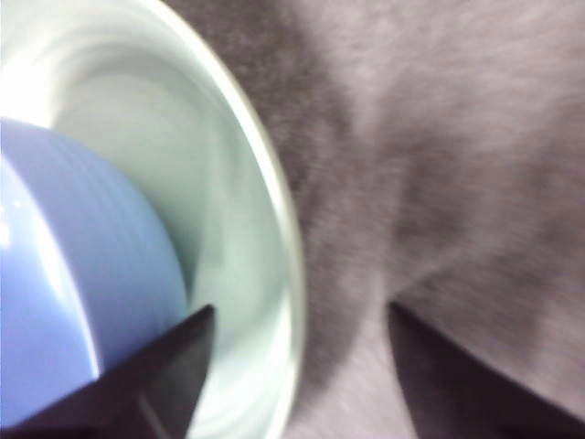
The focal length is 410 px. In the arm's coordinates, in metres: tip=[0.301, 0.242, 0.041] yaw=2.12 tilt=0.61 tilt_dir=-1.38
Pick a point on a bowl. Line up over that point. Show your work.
Bowl: pixel (94, 287)
Spot straight below the gripper: (304, 316)
Error right in the picture ≈ -0.020 m
Error up in the picture ≈ 0.019 m
Picture right, in the arm's axes = (cos(yaw), sin(yaw)) = (cos(2.12), sin(2.12)) = (-0.522, 0.853)
Picture up, in the arm's axes = (-sin(yaw), cos(yaw)) = (-0.853, -0.522)
Move = error right × picture right + error up × picture up = -0.020 × (-0.522, 0.853) + 0.019 × (-0.853, -0.522) = (-0.006, -0.027) m
Target = tip + move = (0.301, 0.242) + (-0.006, -0.027) = (0.295, 0.215) m
Length of the move = √((-0.006)² + (-0.027)²) = 0.028 m
Already lined up (within 0.02 m)? 0.028 ≥ 0.02, so no
